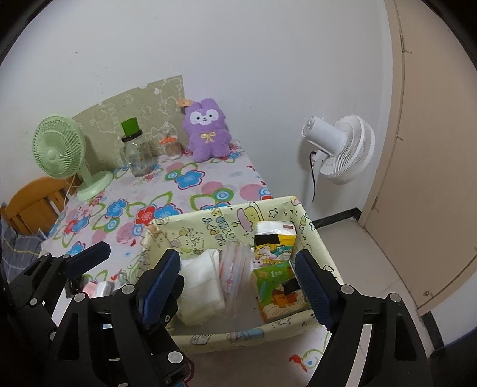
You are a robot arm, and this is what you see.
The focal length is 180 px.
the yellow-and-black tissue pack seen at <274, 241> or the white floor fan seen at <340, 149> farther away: white floor fan
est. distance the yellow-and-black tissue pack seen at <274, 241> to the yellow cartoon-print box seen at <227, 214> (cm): 6.7
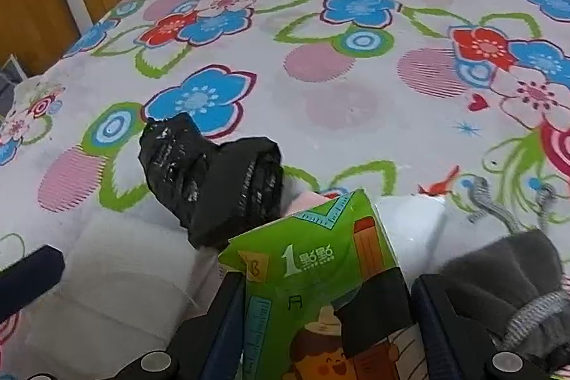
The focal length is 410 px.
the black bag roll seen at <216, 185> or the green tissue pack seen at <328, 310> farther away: black bag roll
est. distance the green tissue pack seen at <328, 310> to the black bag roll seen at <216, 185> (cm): 8.6
